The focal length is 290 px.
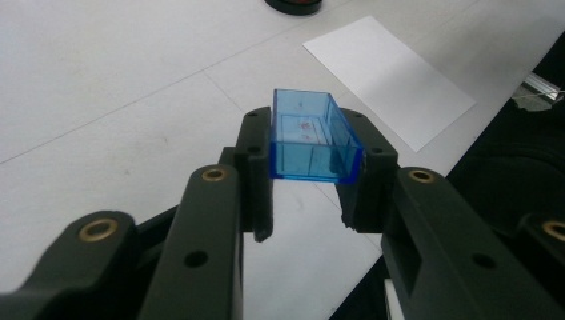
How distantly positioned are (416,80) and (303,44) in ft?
0.381

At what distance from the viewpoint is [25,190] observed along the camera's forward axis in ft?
0.542

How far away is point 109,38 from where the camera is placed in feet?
0.781

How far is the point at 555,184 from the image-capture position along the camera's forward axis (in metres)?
0.231

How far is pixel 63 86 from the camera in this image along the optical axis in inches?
8.10

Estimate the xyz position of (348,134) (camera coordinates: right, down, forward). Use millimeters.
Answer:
(22, -8, 96)

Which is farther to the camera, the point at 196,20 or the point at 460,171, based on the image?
the point at 196,20

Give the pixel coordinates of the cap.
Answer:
(312, 136)

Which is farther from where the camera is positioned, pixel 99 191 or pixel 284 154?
pixel 99 191

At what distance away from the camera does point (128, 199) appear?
0.173 m

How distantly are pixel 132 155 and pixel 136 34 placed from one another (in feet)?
0.402

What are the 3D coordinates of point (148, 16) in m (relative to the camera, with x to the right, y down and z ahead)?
(-0.120, -0.130, 0.260)

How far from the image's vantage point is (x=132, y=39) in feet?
0.793

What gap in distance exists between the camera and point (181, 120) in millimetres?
210

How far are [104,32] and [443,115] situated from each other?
0.305m

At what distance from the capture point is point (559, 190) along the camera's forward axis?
0.228 m

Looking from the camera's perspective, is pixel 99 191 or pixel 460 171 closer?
pixel 99 191

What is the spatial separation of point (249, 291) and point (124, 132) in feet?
0.436
